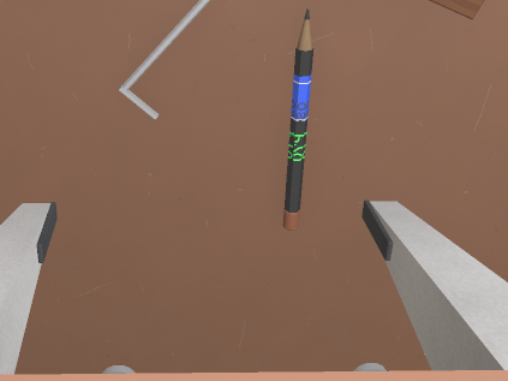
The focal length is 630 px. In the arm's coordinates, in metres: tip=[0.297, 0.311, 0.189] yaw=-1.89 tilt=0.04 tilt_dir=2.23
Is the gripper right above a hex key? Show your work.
Hex key: at (157, 54)
Where the gripper would land: (198, 14)
Gap right in the image ~ -0.021 m
Gap up in the image ~ -0.021 m
Image right, in the arm's axes = (cos(yaw), sin(yaw)) = (cos(-1.89), sin(-1.89)) = (-0.314, -0.949)
Image up, in the arm's axes = (-sin(yaw), cos(yaw)) = (0.949, -0.314)
Move = gap right * image right + gap up * image up = -0.021 * (-0.314, -0.949) + (-0.021) * (0.949, -0.314) = (-0.013, 0.027) m
New position = tip + move = (0.297, 0.311) + (-0.013, 0.027) = (0.284, 0.338) m
Length of the move = sqrt((-0.013)**2 + 0.027**2) = 0.030 m
Lined up (within 0.02 m)? 0.030 >= 0.02, so no
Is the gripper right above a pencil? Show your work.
Pencil: at (298, 126)
Where the gripper would land: (198, 14)
Gap right in the image ~ 0.055 m
Gap up in the image ~ -0.059 m
Image right, in the arm's axes = (cos(yaw), sin(yaw)) = (cos(-1.89), sin(-1.89)) = (-0.314, -0.949)
Image up, in the arm's axes = (-sin(yaw), cos(yaw)) = (0.949, -0.314)
Move = gap right * image right + gap up * image up = 0.055 * (-0.314, -0.949) + (-0.059) * (0.949, -0.314) = (-0.073, -0.034) m
New position = tip + move = (0.297, 0.311) + (-0.073, -0.034) = (0.224, 0.277) m
Length of the move = sqrt((-0.073)**2 + (-0.034)**2) = 0.081 m
Lined up (within 0.02 m)? 0.081 >= 0.02, so no
